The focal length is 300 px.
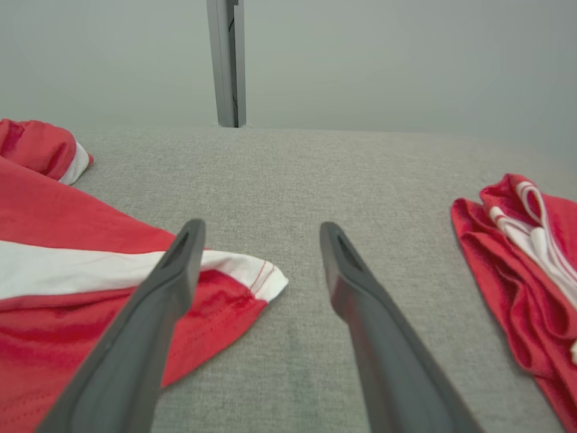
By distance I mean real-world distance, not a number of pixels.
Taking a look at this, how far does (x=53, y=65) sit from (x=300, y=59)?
507 mm

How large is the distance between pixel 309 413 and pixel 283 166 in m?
0.198

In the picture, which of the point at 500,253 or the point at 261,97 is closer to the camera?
the point at 500,253

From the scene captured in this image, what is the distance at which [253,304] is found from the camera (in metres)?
0.152

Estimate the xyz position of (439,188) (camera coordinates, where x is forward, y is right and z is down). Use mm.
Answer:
(261, 128, -24)

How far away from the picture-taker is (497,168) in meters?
0.303

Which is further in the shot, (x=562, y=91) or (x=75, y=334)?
(x=562, y=91)

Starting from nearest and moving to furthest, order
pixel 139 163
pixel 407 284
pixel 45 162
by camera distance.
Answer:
pixel 407 284 → pixel 45 162 → pixel 139 163

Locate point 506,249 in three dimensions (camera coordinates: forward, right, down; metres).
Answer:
(0.182, 0.129, 0.019)

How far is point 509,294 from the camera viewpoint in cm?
16.7

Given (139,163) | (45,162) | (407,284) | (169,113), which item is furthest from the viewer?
(169,113)

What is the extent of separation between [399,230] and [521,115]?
613mm

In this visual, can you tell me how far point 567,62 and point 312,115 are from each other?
0.482 metres

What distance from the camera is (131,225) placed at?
172mm

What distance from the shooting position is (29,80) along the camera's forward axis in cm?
57.1

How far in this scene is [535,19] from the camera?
1.709 feet

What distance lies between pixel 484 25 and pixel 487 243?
545 millimetres

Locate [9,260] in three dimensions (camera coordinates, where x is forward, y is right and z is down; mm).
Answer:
(128, -134, 21)

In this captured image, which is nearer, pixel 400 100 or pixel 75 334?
pixel 75 334

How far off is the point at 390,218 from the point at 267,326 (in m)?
0.125

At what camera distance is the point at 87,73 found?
1.861 feet

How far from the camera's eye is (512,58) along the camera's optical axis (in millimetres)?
560

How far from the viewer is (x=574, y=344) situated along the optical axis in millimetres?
141
